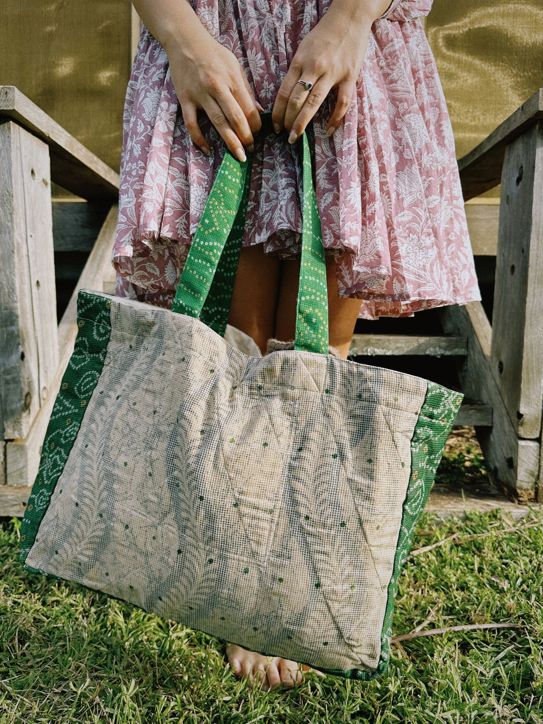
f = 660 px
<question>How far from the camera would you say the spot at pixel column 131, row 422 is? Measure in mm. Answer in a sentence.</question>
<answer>The z-distance from the camera to the spot at pixel column 131, row 422 is 773 millimetres.</answer>
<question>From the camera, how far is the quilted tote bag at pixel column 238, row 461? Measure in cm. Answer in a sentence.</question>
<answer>From the lens, the quilted tote bag at pixel column 238, row 461 is about 72.8 centimetres away.</answer>
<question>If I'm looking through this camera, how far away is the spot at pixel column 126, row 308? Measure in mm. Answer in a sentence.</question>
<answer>Measured from the camera, the spot at pixel column 126, row 308 is 813 millimetres away.</answer>
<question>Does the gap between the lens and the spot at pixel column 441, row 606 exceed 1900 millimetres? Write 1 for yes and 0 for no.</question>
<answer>0</answer>
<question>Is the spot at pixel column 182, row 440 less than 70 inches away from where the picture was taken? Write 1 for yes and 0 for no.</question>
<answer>1</answer>
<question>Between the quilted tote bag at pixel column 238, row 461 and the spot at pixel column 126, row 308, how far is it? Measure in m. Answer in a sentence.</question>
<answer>The direct distance between the spot at pixel column 126, row 308 and the quilted tote bag at pixel column 238, row 461 works out to 0.239 metres.</answer>
